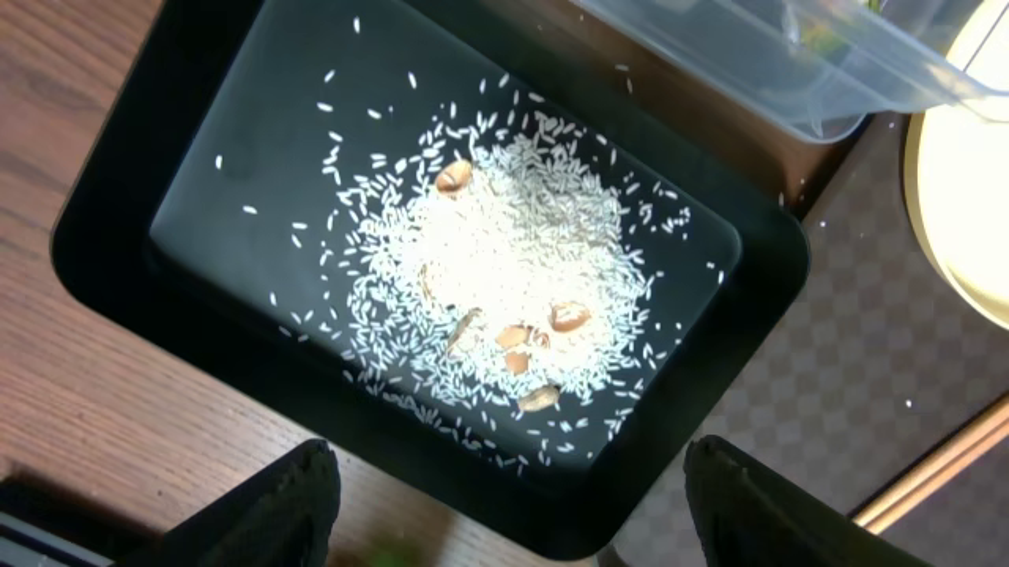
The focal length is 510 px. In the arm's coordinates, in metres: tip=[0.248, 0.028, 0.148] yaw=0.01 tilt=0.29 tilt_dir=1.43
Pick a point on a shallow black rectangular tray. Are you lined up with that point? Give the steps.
Shallow black rectangular tray: at (155, 284)
Spot straight below the gripper: (492, 300)
Gap right in the picture ≈ -0.160 m
Gap up in the picture ≈ 0.007 m
Picture right, in the arm's axes = (cos(yaw), sin(yaw)) = (cos(0.01), sin(0.01)) = (1.000, 0.010)
Picture up, in the arm's axes = (-sin(yaw), cos(yaw)) = (-0.010, 1.000)
Move = gap right × picture right + gap up × picture up = -0.160 × (1.000, 0.010) + 0.007 × (-0.010, 1.000) = (-0.160, 0.005) m
Target = tip + move = (0.248, 0.028) + (-0.160, 0.005) = (0.088, 0.033) m
Distance to move = √((-0.160)² + 0.005²) = 0.160 m
Lined up (within 0.02 m)? 0.160 ≥ 0.02, so no
